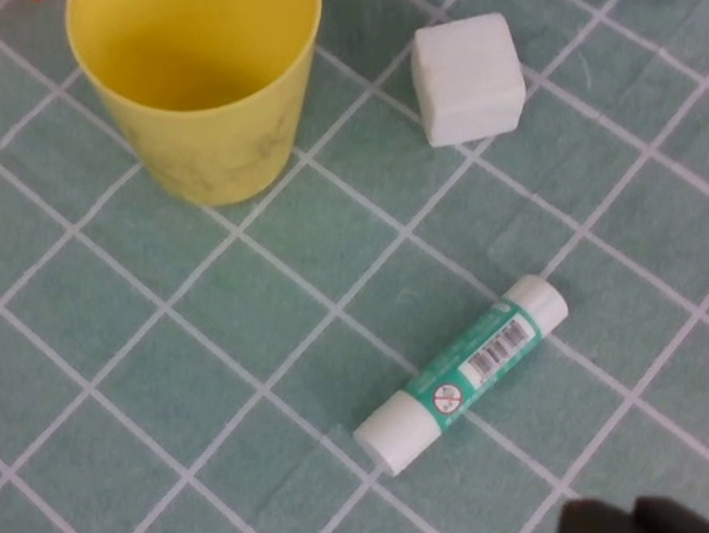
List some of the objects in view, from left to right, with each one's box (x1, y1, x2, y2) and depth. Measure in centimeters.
1. glue stick: [354, 275, 568, 476]; 31.4 cm
2. white cube: [412, 13, 526, 146]; 34.6 cm

